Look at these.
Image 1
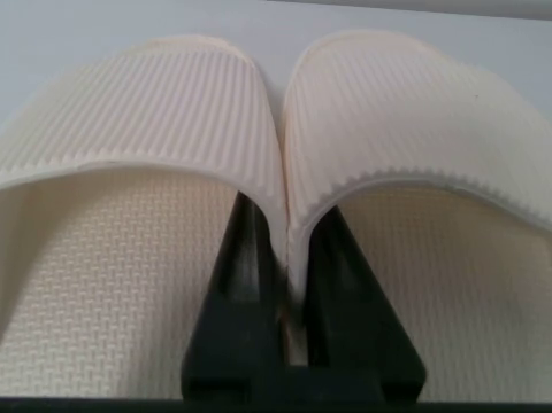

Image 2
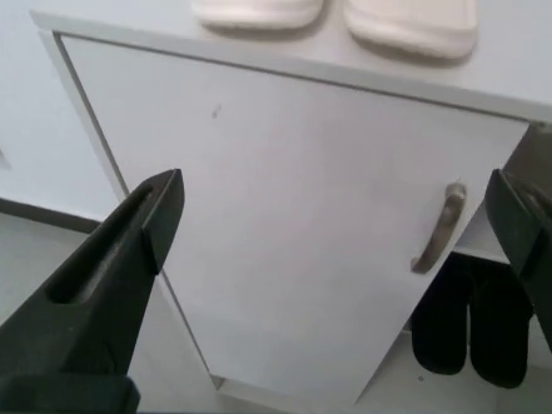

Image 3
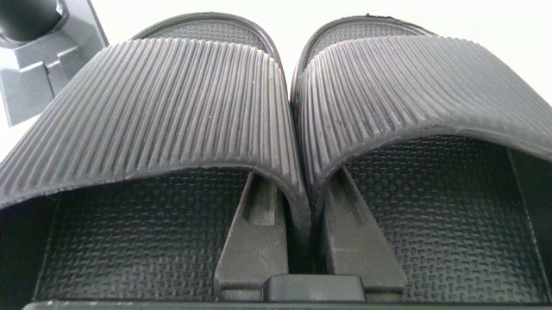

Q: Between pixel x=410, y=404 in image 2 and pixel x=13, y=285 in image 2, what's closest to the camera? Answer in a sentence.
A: In the depth comparison of pixel x=410, y=404 in image 2 and pixel x=13, y=285 in image 2, the closer one is pixel x=410, y=404 in image 2.
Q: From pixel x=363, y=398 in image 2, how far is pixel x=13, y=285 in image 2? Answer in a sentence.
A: A string stretched from pixel x=363, y=398 in image 2 to pixel x=13, y=285 in image 2 would measure 799 millimeters.
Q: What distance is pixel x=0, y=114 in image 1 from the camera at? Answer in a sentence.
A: The z-distance from the camera to pixel x=0, y=114 in image 1 is 199 millimeters.
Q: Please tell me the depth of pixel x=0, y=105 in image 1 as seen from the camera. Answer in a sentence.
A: The picture puts pixel x=0, y=105 in image 1 at a depth of 198 millimeters.
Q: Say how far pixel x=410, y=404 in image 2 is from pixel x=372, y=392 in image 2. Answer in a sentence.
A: Measured in 3D, the distance from pixel x=410, y=404 in image 2 to pixel x=372, y=392 in image 2 is 64 millimeters.
